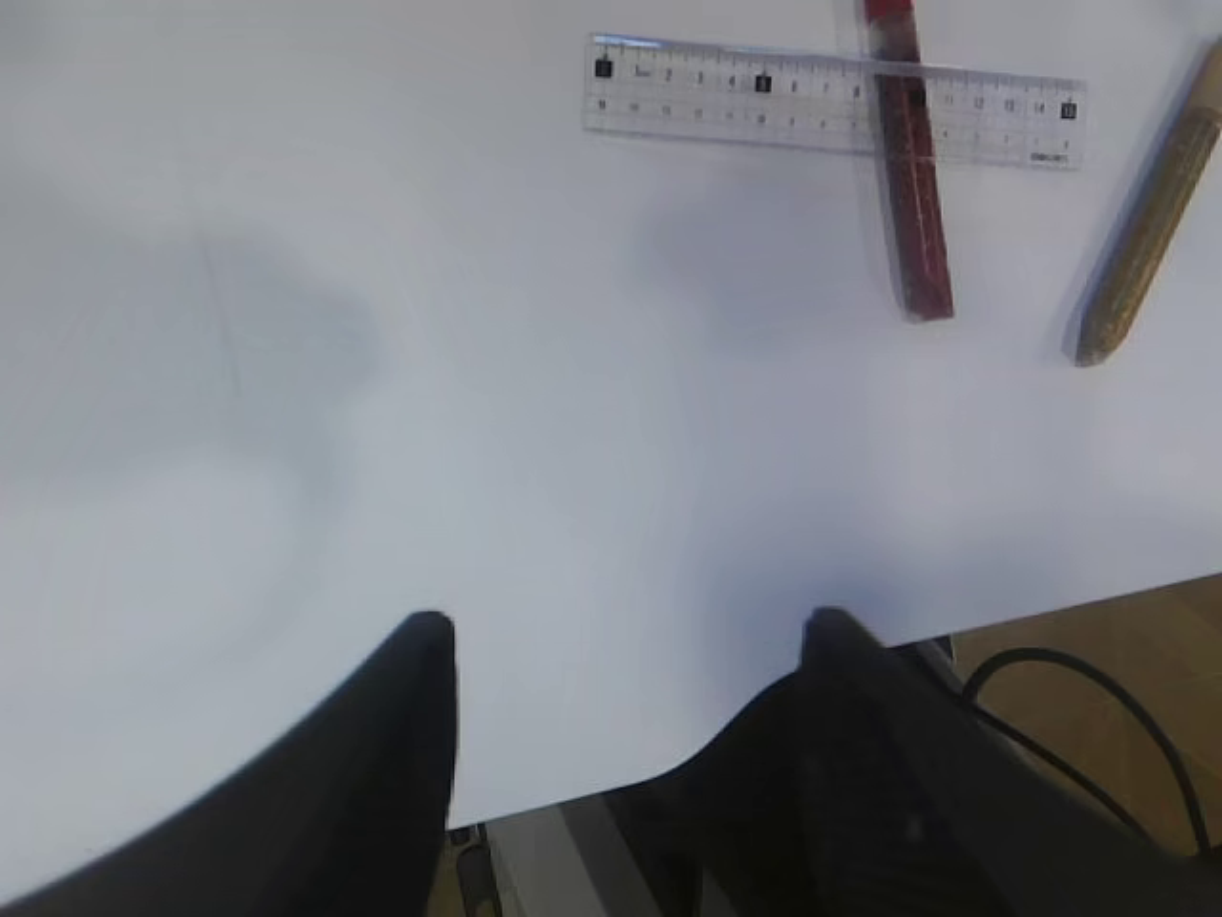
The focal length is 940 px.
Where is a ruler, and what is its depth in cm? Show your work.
Pixel: (652, 86)
Endpoints: (587, 82), (1086, 126)
Span in the image = √((1086 - 587)² + (126 - 82)²) = 501 px
True span ≈ 16.3 cm
Distance from the camera = focal length × true span / span in the image = 940 × 16.3 / 501 = 30.6 cm
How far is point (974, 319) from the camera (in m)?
0.328
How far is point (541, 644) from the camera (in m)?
0.301
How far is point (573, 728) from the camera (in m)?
0.305
